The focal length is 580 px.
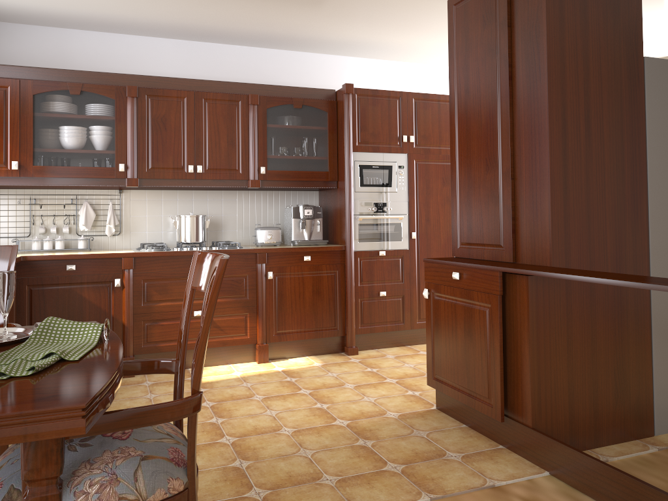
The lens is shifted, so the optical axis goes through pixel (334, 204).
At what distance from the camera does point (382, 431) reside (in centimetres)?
274

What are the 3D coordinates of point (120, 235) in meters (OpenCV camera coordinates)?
(-1.61, 0.23, 4.34)

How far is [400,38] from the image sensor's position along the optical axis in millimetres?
4577

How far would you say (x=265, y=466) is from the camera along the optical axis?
236 cm

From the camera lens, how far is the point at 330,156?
4.48m

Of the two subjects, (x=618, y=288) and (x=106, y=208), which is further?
(x=106, y=208)

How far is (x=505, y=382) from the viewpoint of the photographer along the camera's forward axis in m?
2.54

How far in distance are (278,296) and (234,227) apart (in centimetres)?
79

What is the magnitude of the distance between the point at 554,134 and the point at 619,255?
64 centimetres

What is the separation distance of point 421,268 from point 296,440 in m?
2.23

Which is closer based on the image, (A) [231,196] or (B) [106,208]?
(B) [106,208]

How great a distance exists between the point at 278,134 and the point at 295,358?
5.46 feet

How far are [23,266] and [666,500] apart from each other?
3.50 meters

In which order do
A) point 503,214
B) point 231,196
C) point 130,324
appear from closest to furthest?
point 503,214, point 130,324, point 231,196

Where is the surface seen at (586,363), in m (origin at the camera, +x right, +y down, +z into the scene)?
(1.09, 0.69, 2.50)

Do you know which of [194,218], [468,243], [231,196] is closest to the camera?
[468,243]

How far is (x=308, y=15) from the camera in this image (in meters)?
4.04

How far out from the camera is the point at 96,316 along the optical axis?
3.73m

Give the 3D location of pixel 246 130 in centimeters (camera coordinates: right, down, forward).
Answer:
(-64, -54, 425)

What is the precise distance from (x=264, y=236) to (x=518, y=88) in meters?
2.35

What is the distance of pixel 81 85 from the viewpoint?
3841 mm

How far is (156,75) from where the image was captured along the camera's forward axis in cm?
447

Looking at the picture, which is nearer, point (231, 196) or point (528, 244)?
point (528, 244)
